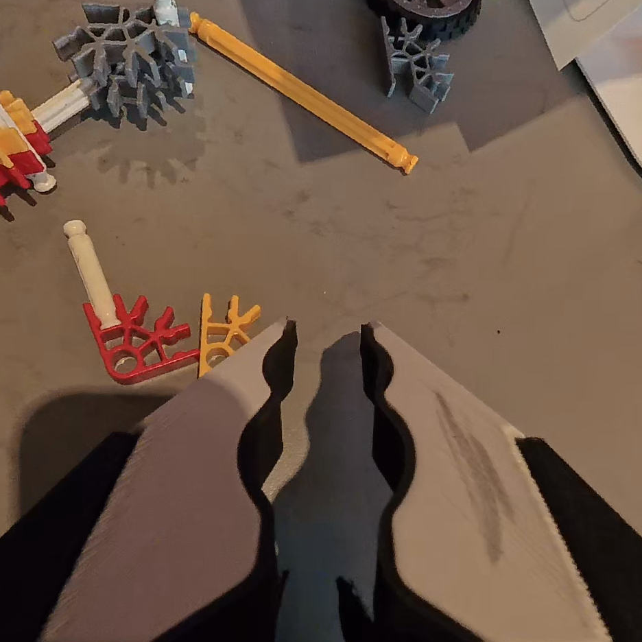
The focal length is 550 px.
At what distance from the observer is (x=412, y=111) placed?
20.0 centimetres

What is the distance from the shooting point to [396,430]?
0.10 m

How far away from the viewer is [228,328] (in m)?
0.15

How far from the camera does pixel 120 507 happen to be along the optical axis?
7.8 cm

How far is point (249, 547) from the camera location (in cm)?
7.2

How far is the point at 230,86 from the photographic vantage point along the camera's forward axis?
0.627ft

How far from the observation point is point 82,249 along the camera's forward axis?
15.2 cm

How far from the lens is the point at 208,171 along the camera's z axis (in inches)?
7.00
